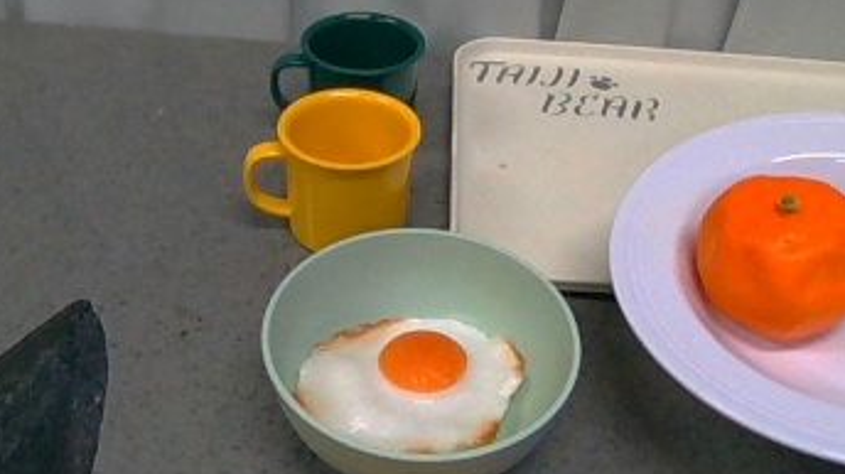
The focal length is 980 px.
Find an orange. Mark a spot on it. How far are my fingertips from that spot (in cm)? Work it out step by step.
Where the fingertips would meet: at (515, 337), depth ≈ 10.2 cm
Orange: at (787, 249), depth ≈ 43.1 cm
Ahead = object depth − fingertip depth = 43.1 − 10.2 = 32.9 cm
Right of the fingertips ≈ 15.3 cm
Down from the fingertips ≈ 2.1 cm
Distance = √(ahead² + right² + down²) = √(32.9² + 15.3² + 2.1²) = 36.3 cm
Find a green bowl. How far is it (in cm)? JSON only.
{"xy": [386, 273], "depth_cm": 46.6}
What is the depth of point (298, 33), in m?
0.754
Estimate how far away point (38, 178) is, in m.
0.591
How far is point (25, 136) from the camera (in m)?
0.630
